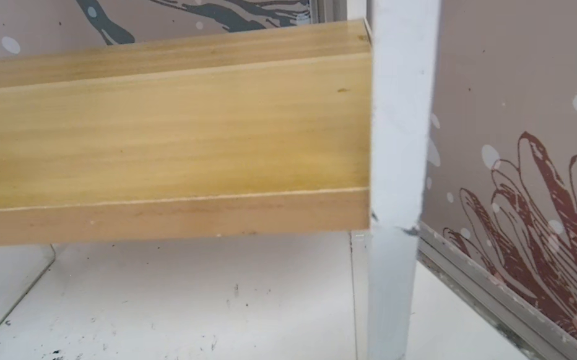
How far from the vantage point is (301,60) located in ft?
0.682

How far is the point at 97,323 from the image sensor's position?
30.3 cm

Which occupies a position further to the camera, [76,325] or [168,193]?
[76,325]

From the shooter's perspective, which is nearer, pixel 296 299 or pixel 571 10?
pixel 571 10

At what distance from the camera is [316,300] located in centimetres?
29.7

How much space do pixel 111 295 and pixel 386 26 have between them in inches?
12.41

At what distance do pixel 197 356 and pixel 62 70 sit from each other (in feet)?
0.592

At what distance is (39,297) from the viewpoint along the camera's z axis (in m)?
0.337

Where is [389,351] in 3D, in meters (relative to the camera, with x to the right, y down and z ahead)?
(0.031, 0.050, 0.122)

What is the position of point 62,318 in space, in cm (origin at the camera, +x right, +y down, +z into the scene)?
(-17.3, 10.1, 31.2)

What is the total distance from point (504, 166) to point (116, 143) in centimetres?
28.1

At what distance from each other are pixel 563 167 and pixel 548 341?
0.398ft

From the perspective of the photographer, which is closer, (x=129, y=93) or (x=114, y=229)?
(x=114, y=229)

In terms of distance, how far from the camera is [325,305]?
291 mm

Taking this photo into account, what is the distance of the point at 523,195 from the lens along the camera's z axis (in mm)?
308

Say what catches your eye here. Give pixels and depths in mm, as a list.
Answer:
- empty two-tier wooden shelf (89,146): 147 mm

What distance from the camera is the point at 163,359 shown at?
0.267m

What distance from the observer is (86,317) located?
310 mm
